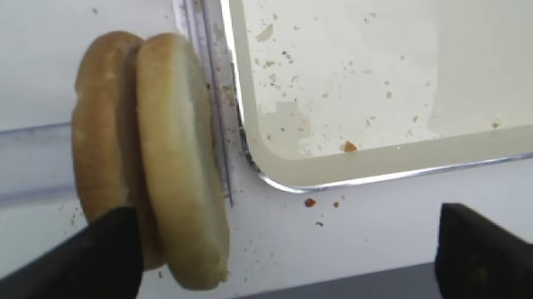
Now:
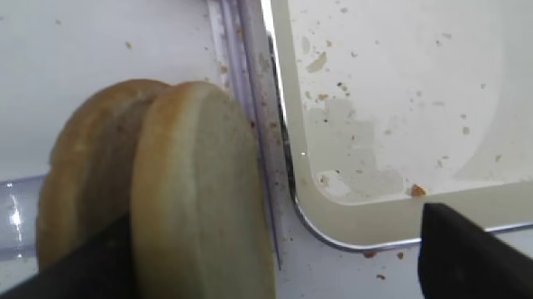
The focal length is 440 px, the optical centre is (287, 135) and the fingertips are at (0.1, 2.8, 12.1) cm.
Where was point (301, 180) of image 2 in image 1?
[251, 135]
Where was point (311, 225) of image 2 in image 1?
[260, 171]
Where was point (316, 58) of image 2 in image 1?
[263, 29]
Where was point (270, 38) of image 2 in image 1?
[224, 9]
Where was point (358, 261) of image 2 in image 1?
[300, 210]
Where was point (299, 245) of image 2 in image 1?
[248, 197]
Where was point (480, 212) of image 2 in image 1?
[401, 161]
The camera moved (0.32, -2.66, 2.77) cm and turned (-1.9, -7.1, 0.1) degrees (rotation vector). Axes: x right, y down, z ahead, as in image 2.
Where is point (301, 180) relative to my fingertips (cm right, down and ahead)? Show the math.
In image 1: (251, 135)
Lens distortion: small
Without the rotation = (251, 135) rotated by (1.9, 7.1, -0.1) degrees = (306, 120)
Shift in y = 120 − 180 = -60 px
Pixels from centre = 120 − 135 = -15 px
Depth = (focal length × move down − pixels from centre × move ahead) ÷ shift = (440 × (-2.66) − (-15) × 2.77) ÷ (-60) = (-1170.4 − (-41.55)) ÷ (-60) = -1128.85 ÷ (-60) = 18.8 cm
Right of the camera = (x − centre x) × depth ÷ focal length = (301 − 287) × 18.8 ÷ 440 = 0.6 cm
Down from the camera = (y − centre y) × depth ÷ focal length = (180 − 135) × 18.8 ÷ 440 = 1.9 cm
Offset = (right, down, depth) − fingertips = (0.6, 1.9, 18.8) − (0.1, 2.8, 12.1) = (0.5, -0.9, 6.7) cm
Between the fingers? no
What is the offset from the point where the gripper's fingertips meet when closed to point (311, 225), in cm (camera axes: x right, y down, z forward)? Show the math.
In image 1: (260, 171)
Lens distortion: small
Without the rotation = (260, 171) rotated by (1.9, 7.1, -0.1) degrees = (315, 156)
Shift in y = 156 − 225 = -69 px
Pixels from centre = 156 − 135 = 21 px
Depth = (focal length × move down − pixels from centre × move ahead) ÷ shift = (440 × (-2.66) − 21 × 2.77) ÷ (-69) = (-1170.4 − 58.17) ÷ (-69) = -1228.57 ÷ (-69) = 17.8 cm
Right of the camera = (x − centre x) × depth ÷ focal length = (311 − 287) × 17.8 ÷ 440 = 1.0 cm
Down from the camera = (y − centre y) × depth ÷ focal length = (225 − 135) × 17.8 ÷ 440 = 3.6 cm
Offset = (right, down, depth) − fingertips = (1.0, 3.6, 17.8) − (0.1, 2.8, 12.1) = (0.9, 0.8, 5.7) cm
Between the fingers? no
